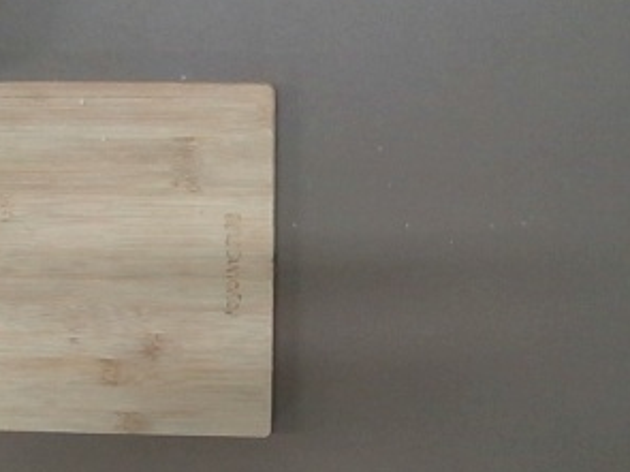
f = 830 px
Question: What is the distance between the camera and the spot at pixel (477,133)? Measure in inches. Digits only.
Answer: 21.7

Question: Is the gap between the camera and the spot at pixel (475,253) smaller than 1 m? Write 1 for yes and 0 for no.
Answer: 1

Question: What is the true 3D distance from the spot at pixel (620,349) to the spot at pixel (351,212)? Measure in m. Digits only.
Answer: 0.206

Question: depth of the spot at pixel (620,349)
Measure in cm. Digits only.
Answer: 58.5

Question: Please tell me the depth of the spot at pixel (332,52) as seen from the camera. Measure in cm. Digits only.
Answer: 53.7

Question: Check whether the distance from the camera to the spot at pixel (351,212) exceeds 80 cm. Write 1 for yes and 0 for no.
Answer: 0

